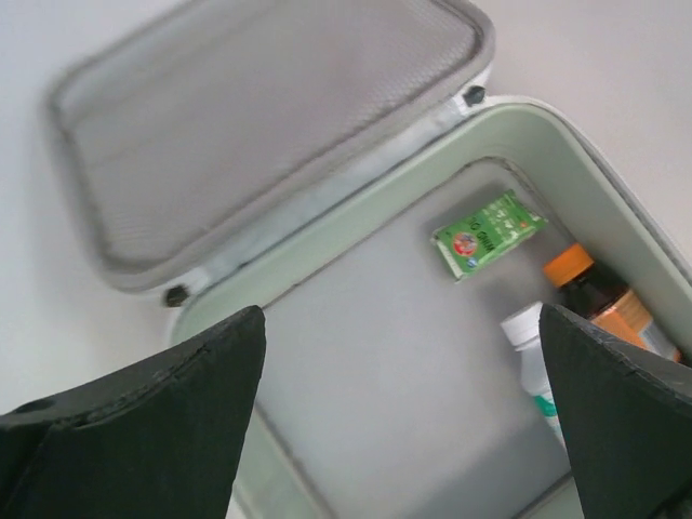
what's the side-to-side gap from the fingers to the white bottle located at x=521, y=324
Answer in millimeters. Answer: 69 mm right.
